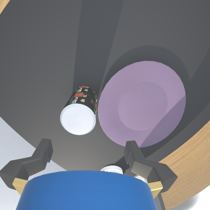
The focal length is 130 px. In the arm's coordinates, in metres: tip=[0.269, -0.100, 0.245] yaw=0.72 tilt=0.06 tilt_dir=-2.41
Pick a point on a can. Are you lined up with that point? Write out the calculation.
Can: at (80, 111)
Going straight down, the gripper lands at: (95, 82)
Offset right in the image ≈ -0.022 m
Offset up in the image ≈ -0.022 m
Image right, in the arm's axes = (cos(yaw), sin(yaw)) = (cos(0.72), sin(0.72)) = (0.752, 0.659)
Image up, in the arm's axes = (-sin(yaw), cos(yaw)) = (-0.659, 0.752)
Move = offset right * image right + offset up * image up = -0.022 * (0.752, 0.659) + (-0.022) * (-0.659, 0.752) = (-0.002, -0.031) m
Goal = tip + move = (0.269, -0.100) + (-0.002, -0.031) = (0.267, -0.131) m
Distance to move = sqrt((-0.002)^2 + (-0.031)^2) = 0.031 m
Lined up (within 0.02 m)? 0.031 >= 0.02, so no
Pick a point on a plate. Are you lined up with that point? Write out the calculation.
Plate: at (141, 103)
Going straight down, the gripper lands at: (95, 82)
Offset right in the image ≈ 0.129 m
Offset up in the image ≈ -0.049 m
Image right, in the arm's axes = (cos(yaw), sin(yaw)) = (cos(0.72), sin(0.72)) = (0.752, 0.659)
Image up, in the arm's axes = (-sin(yaw), cos(yaw)) = (-0.659, 0.752)
Move = offset right * image right + offset up * image up = 0.129 * (0.752, 0.659) + (-0.049) * (-0.659, 0.752) = (0.129, 0.048) m
Goal = tip + move = (0.269, -0.100) + (0.129, 0.048) = (0.398, -0.052) m
Distance to move = sqrt(0.129^2 + 0.048^2) = 0.138 m
Lined up (within 0.02 m)? 0.138 >= 0.02, so no
